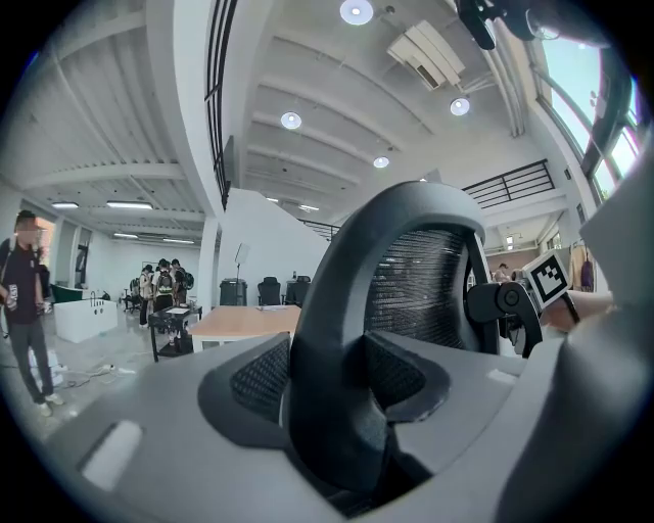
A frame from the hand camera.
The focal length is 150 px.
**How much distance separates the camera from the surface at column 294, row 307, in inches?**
about 68 in

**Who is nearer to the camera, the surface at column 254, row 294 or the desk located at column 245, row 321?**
the desk located at column 245, row 321

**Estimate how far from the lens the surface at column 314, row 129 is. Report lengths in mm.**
about 4277 mm

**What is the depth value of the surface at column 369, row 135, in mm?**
about 4427 mm

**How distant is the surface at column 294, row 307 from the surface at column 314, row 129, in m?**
about 5.56 m

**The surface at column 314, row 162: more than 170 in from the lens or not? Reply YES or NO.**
YES

